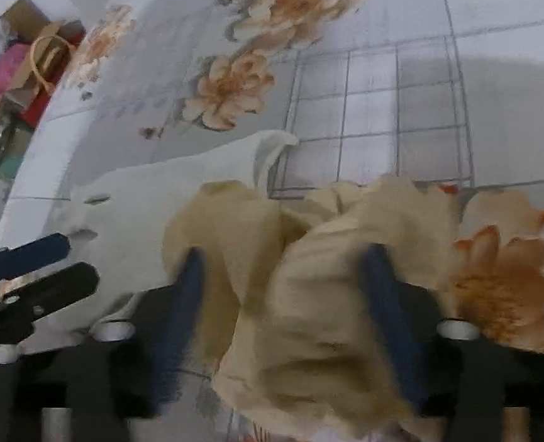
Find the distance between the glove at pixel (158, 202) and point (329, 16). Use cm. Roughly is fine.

around 15 cm

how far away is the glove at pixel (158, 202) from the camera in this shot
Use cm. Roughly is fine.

around 21 cm

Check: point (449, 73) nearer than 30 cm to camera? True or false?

true

